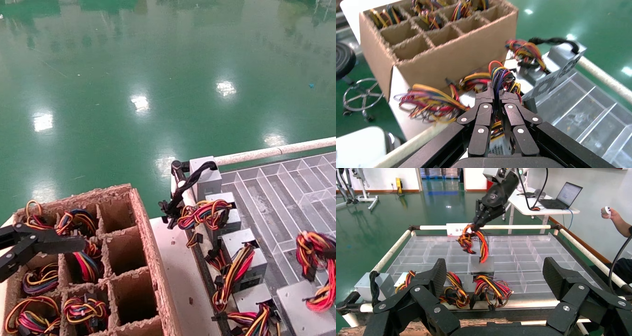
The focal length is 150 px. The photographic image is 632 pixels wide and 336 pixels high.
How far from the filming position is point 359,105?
142.0 cm

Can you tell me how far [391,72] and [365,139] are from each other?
2.889 ft

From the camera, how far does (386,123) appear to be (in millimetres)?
1354

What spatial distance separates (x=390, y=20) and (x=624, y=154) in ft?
2.54

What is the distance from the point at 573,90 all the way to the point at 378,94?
1.54m

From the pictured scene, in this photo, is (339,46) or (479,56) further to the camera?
(339,46)

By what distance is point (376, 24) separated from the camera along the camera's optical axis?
45.7 centimetres

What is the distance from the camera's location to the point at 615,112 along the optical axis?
1.614ft

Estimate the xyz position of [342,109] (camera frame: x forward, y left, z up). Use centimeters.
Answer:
(141.7, 134.3, -22.6)

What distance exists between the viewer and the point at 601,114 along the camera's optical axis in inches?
19.43

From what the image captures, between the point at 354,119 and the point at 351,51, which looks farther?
the point at 354,119

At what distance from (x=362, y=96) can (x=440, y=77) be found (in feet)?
4.77

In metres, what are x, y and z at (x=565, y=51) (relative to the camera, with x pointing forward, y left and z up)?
(0.440, -0.234, 0.098)

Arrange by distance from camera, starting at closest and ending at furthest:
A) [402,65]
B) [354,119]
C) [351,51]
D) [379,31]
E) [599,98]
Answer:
[402,65] → [379,31] → [599,98] → [351,51] → [354,119]

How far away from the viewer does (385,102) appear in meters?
1.45

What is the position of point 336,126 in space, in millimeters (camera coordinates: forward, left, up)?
(1334, 1311, -358)

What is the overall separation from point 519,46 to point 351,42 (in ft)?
7.10

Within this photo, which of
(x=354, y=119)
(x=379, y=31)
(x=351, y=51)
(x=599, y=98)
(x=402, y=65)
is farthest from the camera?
(x=354, y=119)

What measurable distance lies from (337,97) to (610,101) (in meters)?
2.12

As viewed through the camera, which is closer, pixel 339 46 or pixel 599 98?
pixel 599 98

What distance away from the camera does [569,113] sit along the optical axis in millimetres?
490

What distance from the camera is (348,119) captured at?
4.483 ft

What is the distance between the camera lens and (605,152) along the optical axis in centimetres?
42.8
